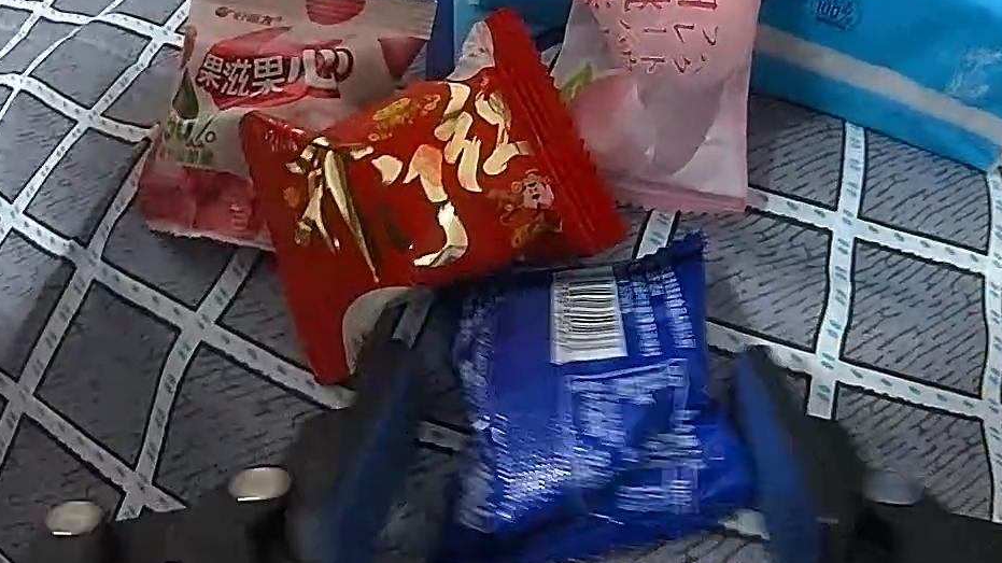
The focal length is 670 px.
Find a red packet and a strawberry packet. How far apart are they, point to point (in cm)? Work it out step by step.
Red packet: at (435, 199), depth ≈ 11.9 cm
Strawberry packet: at (263, 81), depth ≈ 13.8 cm
Gap in the image plane ≈ 5.3 cm
Depth gap = 13.8 - 11.9 = 1.9 cm
Total distance = √(gap in the image plane² + depth gap²) = √(5.3² + 1.9²) = 5.6 cm
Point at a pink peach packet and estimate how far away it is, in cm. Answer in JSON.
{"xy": [661, 38], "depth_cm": 13.0}
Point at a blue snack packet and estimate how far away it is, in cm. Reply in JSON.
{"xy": [586, 425], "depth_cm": 10.3}
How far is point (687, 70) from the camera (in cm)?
13.0
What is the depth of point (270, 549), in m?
0.065
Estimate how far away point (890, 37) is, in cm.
13.6
